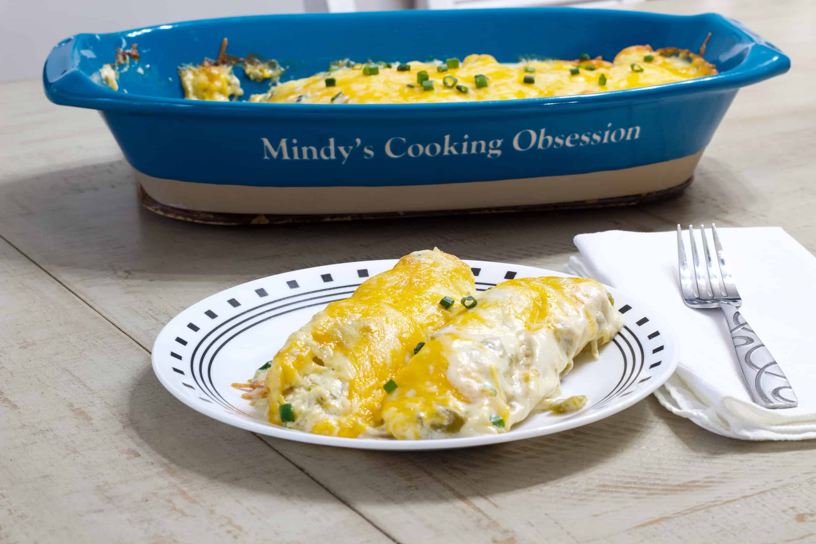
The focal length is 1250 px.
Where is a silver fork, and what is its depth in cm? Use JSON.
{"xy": [741, 332], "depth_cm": 54.5}
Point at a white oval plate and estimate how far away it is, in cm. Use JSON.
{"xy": [291, 304], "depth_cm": 56.3}
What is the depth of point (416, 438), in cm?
46.0
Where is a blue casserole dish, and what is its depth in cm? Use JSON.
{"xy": [386, 134], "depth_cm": 65.5}
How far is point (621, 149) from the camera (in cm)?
68.7
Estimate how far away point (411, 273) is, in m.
0.535
